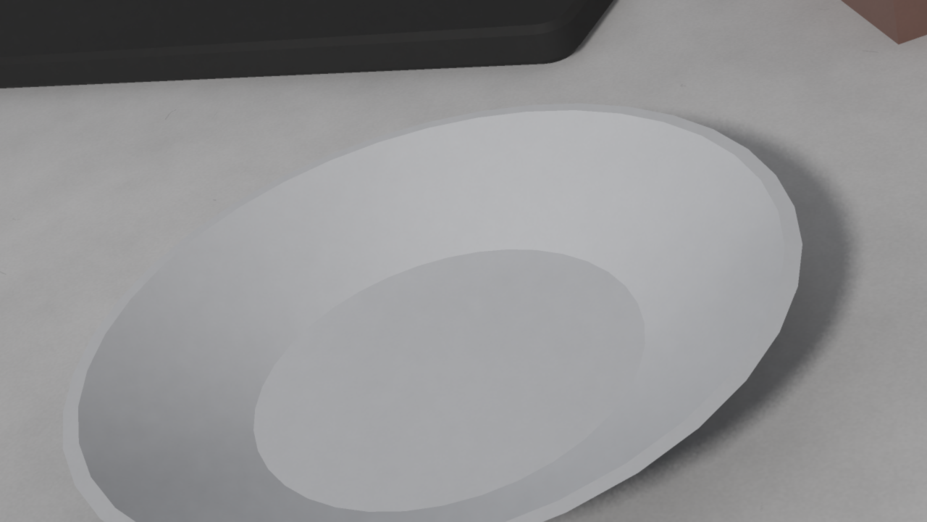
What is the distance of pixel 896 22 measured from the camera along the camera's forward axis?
0.33 m

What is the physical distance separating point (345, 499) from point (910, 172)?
0.14 m

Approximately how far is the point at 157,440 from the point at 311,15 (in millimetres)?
201

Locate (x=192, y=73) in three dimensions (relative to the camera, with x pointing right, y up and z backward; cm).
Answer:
(-8.6, 5.9, -44.0)

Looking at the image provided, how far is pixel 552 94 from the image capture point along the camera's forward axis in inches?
14.39

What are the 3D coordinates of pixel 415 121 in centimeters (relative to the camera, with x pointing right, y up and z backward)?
(-1.3, 3.8, -37.5)

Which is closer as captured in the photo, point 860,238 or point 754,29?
point 860,238

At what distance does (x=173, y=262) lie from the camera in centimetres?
30.0

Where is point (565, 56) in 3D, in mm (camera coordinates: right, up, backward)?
(28, 56, -380)

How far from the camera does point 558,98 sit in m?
0.36

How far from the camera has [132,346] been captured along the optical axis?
28.1 cm

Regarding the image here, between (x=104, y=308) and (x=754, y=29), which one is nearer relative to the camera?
(x=104, y=308)

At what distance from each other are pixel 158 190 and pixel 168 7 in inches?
4.42

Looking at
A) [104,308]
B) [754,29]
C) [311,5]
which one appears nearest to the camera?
[104,308]

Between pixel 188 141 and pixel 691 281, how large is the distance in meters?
0.19

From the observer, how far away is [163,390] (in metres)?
0.27

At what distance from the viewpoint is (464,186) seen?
12.24 inches

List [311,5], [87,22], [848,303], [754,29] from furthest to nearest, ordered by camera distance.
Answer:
[87,22], [311,5], [754,29], [848,303]

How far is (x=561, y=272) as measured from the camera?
0.29m

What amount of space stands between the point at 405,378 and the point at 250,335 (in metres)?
0.04

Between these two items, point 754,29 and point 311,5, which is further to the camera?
point 311,5

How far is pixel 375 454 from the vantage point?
25.4 cm

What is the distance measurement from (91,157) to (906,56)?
23.3 cm
